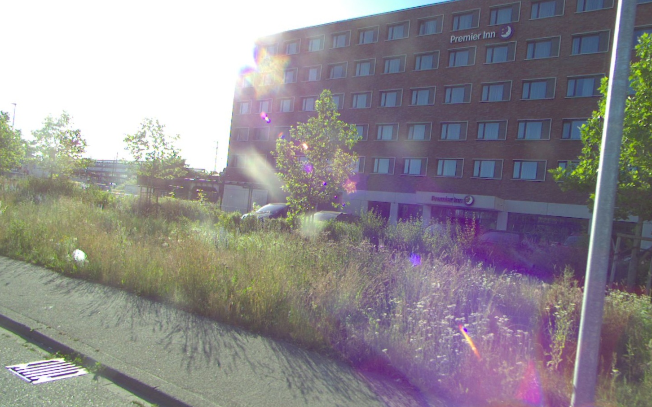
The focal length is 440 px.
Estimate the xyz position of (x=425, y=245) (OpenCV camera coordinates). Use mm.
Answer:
(3131, 1253, 13635)

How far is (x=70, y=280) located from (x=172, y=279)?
1.82m

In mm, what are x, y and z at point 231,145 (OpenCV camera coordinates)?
(-11020, -6557, 53762)

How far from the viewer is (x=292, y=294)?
6.13m

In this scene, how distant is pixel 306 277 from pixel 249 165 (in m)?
46.2

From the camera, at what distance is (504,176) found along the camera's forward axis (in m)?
34.0

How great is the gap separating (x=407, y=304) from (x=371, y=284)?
116 centimetres

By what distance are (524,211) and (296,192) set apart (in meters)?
23.4

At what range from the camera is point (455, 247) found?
1245cm

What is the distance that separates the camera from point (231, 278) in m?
7.25

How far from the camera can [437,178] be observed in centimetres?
3740

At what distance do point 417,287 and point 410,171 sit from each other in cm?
3476

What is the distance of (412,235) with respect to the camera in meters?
13.3

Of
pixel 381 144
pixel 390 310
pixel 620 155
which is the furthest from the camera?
pixel 381 144

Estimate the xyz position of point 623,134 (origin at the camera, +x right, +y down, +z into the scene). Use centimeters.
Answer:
(239, -53, 342)

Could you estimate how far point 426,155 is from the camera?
125ft

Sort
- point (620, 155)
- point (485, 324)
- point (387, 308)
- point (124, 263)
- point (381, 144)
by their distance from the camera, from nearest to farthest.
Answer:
point (620, 155)
point (485, 324)
point (387, 308)
point (124, 263)
point (381, 144)

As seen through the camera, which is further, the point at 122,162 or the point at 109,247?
the point at 122,162

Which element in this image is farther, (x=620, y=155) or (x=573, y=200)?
(x=573, y=200)

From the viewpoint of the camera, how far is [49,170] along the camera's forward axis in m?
27.2

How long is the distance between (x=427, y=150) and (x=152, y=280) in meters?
33.8

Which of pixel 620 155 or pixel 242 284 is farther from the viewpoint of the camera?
pixel 242 284

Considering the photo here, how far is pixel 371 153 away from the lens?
4171cm
